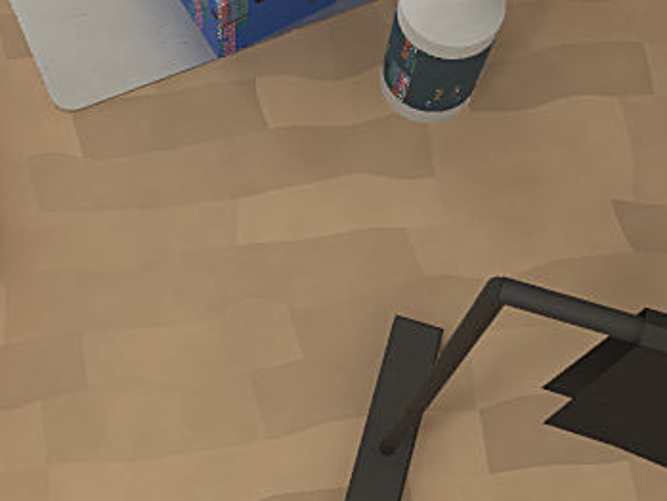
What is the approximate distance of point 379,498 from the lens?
0.59m

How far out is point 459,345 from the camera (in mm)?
400

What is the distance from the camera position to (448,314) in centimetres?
65.0

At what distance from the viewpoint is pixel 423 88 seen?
660 mm

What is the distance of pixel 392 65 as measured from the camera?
2.184 feet

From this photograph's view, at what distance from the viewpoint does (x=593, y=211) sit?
68.5cm
